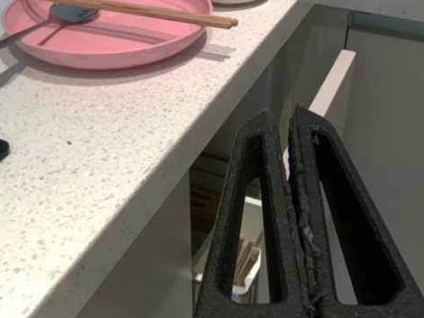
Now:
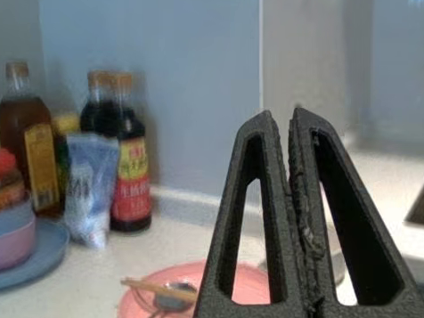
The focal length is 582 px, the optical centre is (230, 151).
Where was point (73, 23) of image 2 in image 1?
out of view
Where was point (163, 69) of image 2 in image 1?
out of view
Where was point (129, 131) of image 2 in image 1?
out of view
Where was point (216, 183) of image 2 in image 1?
out of view
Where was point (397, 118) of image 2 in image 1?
out of view
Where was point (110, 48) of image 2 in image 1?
out of view
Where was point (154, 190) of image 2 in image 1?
out of view
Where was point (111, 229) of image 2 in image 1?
out of view
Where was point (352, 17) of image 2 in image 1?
out of view
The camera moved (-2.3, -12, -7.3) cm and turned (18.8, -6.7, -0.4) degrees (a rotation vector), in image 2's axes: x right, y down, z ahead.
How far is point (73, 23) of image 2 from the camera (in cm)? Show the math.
Match in image 1: out of view, so can't triangulate
Depth by eye ≈ 96.5 cm
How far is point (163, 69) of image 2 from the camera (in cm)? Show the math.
Match in image 1: out of view, so can't triangulate
Depth by eye ≈ 90.9 cm
